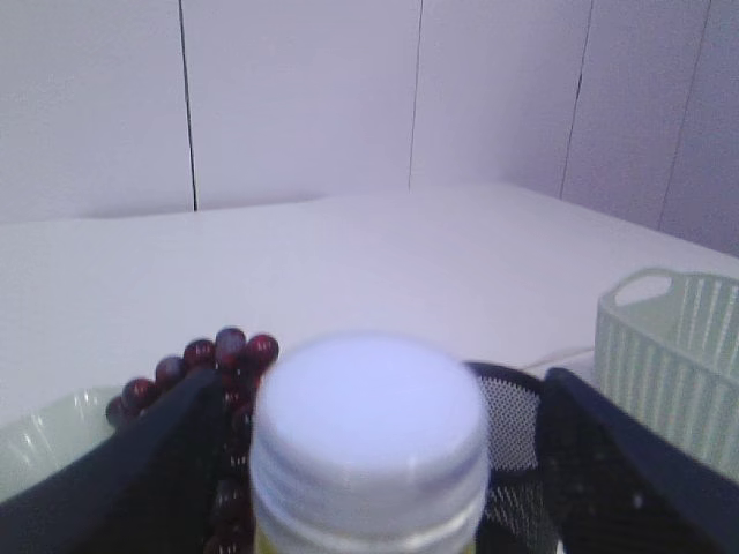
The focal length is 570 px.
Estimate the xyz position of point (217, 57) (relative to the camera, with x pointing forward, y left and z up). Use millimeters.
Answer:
(792, 212, 278)

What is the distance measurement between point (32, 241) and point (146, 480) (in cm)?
75.3

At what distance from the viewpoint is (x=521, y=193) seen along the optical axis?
3.460ft

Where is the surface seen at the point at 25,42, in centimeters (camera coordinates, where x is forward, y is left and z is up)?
(69.5, 41.8, 26.2)

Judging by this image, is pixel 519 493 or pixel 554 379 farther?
pixel 519 493

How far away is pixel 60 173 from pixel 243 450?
0.651 meters

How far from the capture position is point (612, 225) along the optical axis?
88.4 centimetres

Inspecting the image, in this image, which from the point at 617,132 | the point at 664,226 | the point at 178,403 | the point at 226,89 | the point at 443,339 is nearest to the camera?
the point at 178,403

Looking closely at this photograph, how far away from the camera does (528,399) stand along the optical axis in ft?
0.950

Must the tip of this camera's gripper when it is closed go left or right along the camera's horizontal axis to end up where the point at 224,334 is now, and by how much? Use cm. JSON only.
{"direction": "left", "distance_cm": 8.7}

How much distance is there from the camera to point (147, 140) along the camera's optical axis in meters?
0.801

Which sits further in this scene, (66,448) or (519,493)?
(66,448)

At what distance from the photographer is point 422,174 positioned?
1.014 metres

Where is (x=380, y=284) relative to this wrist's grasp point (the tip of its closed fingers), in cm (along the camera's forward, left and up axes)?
(51.7, -0.9, 0.2)

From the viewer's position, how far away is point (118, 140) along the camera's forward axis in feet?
2.581

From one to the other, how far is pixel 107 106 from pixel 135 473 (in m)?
0.787

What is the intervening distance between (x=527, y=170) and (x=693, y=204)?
38.6cm

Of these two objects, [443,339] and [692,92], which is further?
[692,92]

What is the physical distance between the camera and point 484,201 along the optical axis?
0.993 meters

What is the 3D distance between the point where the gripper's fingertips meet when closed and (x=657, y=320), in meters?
0.393

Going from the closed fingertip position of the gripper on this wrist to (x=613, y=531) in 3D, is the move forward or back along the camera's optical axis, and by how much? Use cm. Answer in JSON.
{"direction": "back", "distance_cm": 3.4}

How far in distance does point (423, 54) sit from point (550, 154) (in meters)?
0.344

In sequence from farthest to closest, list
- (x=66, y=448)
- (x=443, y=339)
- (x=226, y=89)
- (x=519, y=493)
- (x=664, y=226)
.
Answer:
1. (x=664, y=226)
2. (x=226, y=89)
3. (x=443, y=339)
4. (x=66, y=448)
5. (x=519, y=493)

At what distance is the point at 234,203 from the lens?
2.913ft

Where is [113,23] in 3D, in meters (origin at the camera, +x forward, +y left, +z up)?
(0.727, 0.326, 0.297)

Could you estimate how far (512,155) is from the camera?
1070mm

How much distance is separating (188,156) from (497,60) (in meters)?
0.534
